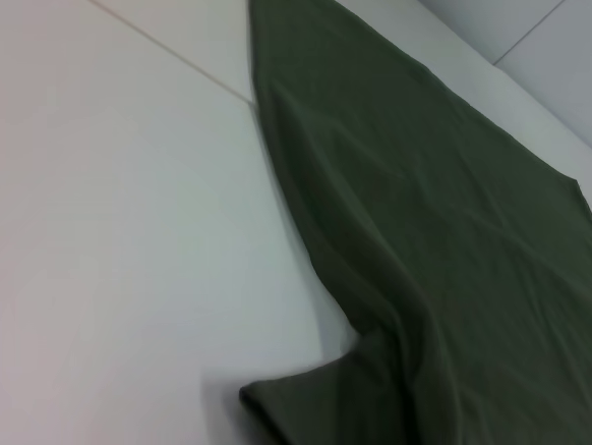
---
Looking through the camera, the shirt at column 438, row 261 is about 39.0 cm away.
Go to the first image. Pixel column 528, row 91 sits 101.4 cm from the camera.
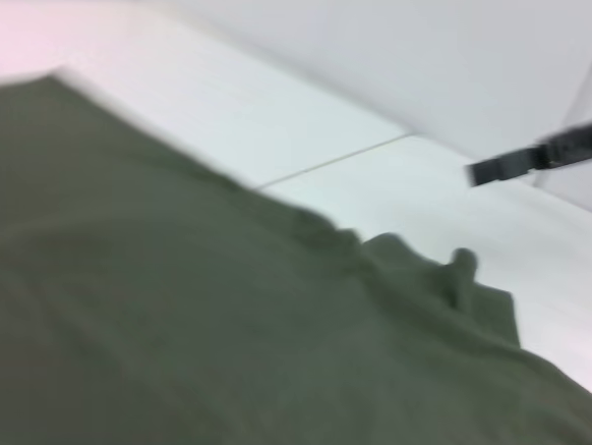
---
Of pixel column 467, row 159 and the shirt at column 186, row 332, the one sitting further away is pixel column 467, row 159.
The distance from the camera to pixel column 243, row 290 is 45.9 cm.
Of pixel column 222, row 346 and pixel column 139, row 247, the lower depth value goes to pixel column 222, row 346.
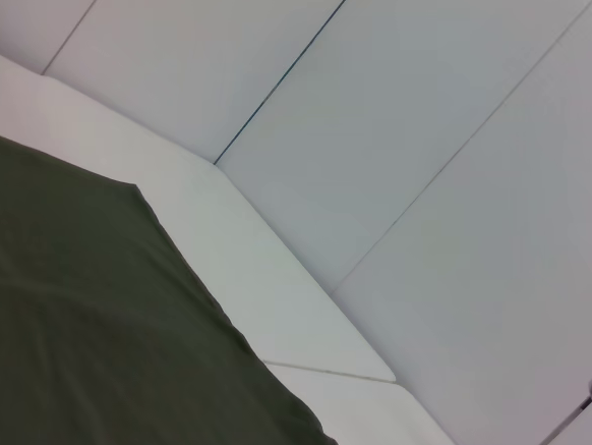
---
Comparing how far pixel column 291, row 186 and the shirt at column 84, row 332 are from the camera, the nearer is the shirt at column 84, row 332.
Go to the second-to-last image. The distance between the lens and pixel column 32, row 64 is 74.0 cm.
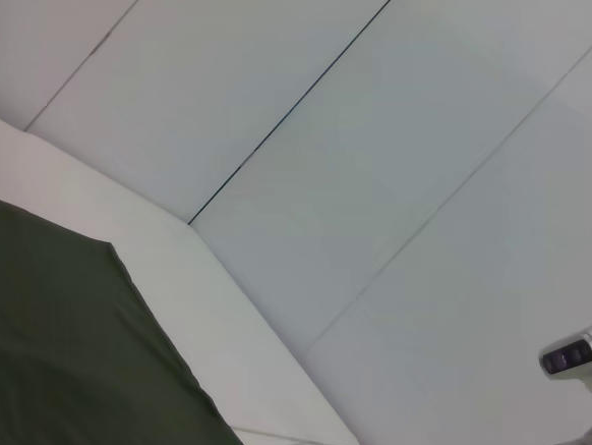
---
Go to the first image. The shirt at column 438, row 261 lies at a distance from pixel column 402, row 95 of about 20.8 cm.
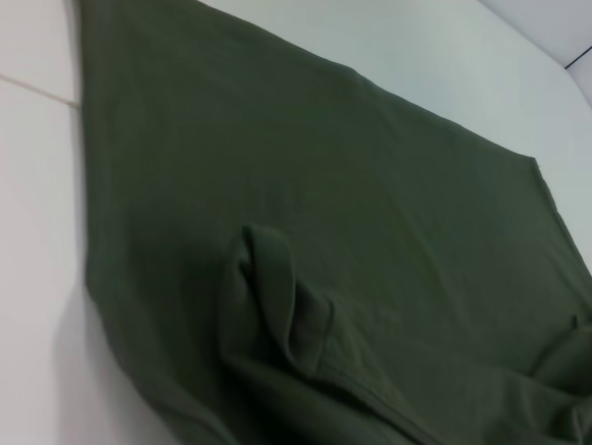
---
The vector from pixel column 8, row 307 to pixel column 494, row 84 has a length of 67.5 cm.
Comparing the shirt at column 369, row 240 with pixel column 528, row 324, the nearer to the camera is the shirt at column 369, row 240.
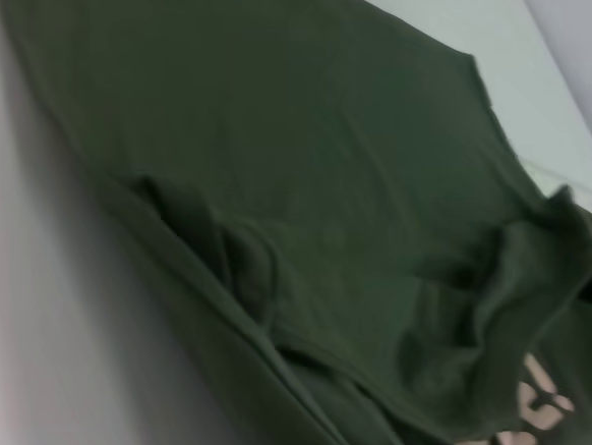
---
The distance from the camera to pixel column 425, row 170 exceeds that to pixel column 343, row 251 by 11.8 cm.
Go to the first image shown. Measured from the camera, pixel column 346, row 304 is 28.9 cm away.
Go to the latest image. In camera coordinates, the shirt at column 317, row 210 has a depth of 35.3 cm.
